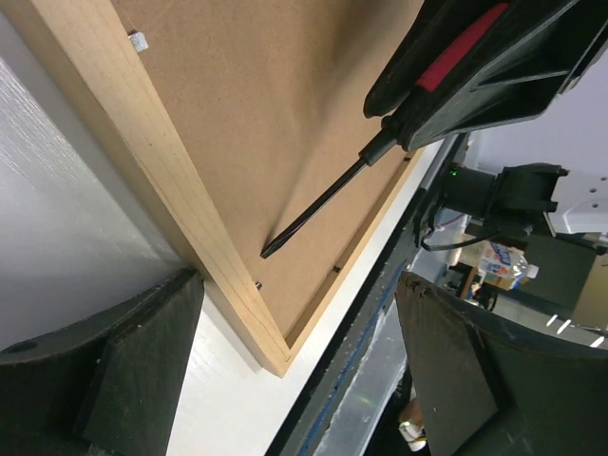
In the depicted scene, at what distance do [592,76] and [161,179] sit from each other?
0.760 meters

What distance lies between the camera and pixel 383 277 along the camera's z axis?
0.435 metres

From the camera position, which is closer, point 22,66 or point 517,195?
point 22,66

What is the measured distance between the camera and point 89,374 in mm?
71

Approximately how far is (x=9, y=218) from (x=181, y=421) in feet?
0.434

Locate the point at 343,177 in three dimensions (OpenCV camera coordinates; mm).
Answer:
(18, -25, 179)

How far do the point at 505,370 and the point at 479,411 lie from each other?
16mm

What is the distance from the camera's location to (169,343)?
113mm

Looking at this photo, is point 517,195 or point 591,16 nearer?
point 591,16

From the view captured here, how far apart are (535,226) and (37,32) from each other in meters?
0.509

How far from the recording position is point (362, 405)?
580mm

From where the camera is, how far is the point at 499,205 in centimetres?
47.3

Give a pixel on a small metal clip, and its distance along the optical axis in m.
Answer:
[138, 40], 0.095 m

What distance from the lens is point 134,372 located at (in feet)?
0.294

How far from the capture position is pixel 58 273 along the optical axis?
0.340 ft

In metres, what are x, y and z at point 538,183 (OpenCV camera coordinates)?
(0.283, -0.056, 0.449)

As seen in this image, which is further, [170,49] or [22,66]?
[170,49]

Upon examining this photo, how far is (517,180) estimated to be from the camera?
463 millimetres
